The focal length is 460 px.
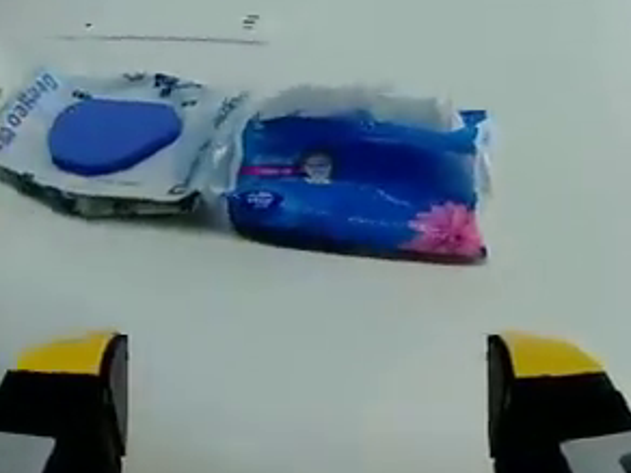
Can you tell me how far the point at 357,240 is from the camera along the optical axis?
0.232 metres

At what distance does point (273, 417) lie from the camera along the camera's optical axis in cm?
19.4

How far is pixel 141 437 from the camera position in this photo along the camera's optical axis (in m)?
0.189

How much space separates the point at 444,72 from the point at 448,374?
0.750ft

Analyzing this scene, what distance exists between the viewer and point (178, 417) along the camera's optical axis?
195mm

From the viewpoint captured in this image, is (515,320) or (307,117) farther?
(307,117)

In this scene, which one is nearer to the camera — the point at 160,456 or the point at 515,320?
the point at 160,456

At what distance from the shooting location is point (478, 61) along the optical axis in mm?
329

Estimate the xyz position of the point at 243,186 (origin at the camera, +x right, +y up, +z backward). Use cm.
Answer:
(-3.9, 2.6, -24.1)

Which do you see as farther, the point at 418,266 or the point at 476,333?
the point at 418,266

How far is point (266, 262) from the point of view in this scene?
241mm

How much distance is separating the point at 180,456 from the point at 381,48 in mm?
323

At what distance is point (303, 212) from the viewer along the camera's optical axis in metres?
0.231

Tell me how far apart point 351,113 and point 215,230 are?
10.0cm

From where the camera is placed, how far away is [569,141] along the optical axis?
0.271m

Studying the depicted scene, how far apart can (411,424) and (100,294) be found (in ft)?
0.566

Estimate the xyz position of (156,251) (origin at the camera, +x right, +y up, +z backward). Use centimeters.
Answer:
(-8.9, -1.1, -24.9)

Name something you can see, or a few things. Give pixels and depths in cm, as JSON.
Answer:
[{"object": "crinkled blue tissue packet", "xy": [361, 182], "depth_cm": 24.1}, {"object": "blue-and-white plastic wipes pack", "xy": [111, 139], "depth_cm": 28.7}, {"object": "white worktop", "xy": [608, 85], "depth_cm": 30.1}]
